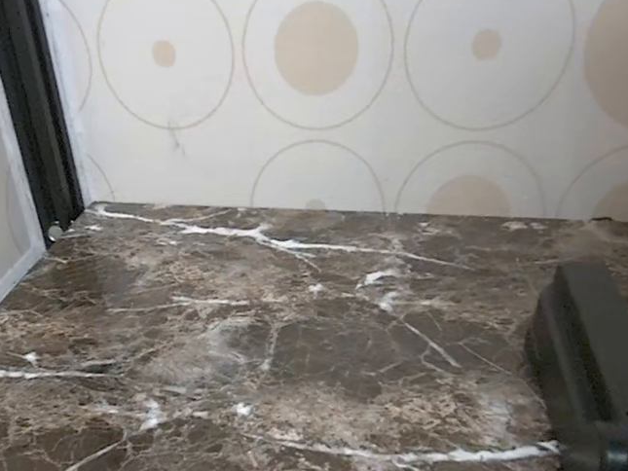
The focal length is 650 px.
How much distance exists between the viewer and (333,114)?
487 mm

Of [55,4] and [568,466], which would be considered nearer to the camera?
[568,466]

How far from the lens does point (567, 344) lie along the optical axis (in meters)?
0.30

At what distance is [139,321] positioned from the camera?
36.1 cm

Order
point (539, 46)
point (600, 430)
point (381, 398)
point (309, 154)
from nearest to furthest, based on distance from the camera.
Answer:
point (600, 430) < point (381, 398) < point (539, 46) < point (309, 154)

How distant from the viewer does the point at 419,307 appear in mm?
369

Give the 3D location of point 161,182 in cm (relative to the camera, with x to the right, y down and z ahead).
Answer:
(-12.6, -3.9, 52.6)

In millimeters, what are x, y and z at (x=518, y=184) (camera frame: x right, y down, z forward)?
(142, -31, 490)

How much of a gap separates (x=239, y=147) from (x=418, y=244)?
0.530 feet

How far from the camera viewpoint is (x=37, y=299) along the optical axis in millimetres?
385

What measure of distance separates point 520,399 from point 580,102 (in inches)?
9.11

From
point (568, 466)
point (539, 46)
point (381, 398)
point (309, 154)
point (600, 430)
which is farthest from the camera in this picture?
point (309, 154)

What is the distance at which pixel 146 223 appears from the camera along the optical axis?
18.27 inches

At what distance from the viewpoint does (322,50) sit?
468 mm

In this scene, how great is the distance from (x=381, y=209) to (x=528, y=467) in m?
0.26

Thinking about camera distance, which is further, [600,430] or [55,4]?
[55,4]

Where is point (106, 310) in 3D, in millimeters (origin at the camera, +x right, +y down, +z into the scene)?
(-124, 42, 372)

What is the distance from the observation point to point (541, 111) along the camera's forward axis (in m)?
0.47

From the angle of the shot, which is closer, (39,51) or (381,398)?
(381,398)

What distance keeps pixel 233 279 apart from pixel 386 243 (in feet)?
0.34

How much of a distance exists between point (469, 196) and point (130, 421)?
0.30 m

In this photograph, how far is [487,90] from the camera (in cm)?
46.7

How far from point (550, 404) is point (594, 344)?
0.03m
